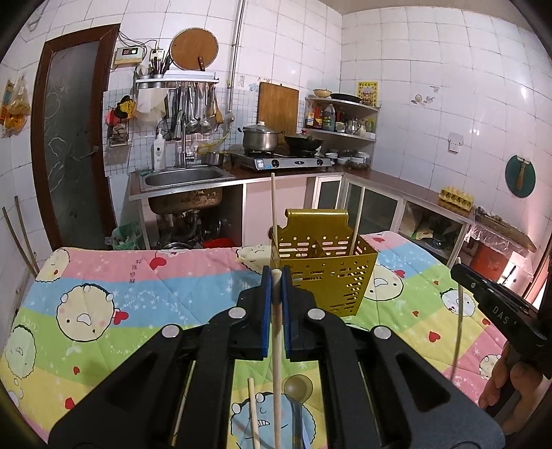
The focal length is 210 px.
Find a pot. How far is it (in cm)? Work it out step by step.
Pixel: (259, 137)
Opposite edges: (242, 143), (280, 132)
Apparent size = sqrt((280 - 242)^2 + (143 - 132)^2) = 40 px
Real size: about 26.3 cm
Depth = focal length * real size / apparent size = 210 * 26.3 / 40 = 138.1 cm
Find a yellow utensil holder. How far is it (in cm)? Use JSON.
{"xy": [313, 244], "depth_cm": 35.1}
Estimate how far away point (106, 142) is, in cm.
101.4
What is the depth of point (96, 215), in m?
1.131
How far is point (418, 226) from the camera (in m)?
1.391
